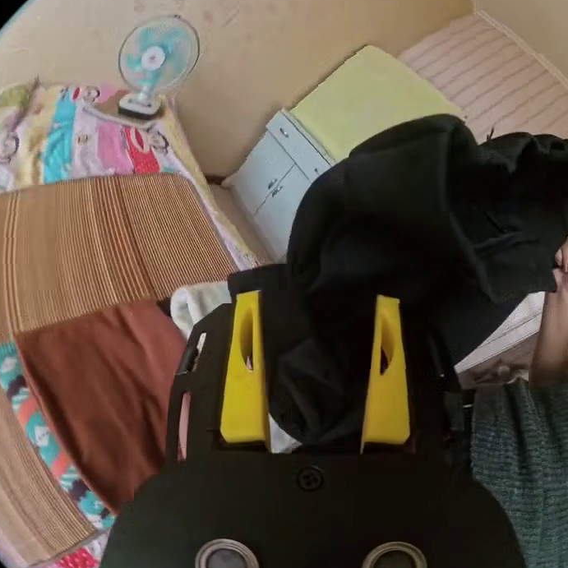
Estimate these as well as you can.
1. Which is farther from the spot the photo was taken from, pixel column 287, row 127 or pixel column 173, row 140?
pixel column 287, row 127
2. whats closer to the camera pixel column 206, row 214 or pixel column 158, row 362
pixel column 158, row 362
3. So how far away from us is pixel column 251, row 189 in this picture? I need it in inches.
73.1 inches
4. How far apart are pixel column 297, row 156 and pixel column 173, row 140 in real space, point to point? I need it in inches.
35.5 inches
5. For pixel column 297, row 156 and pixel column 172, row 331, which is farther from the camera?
pixel column 297, row 156
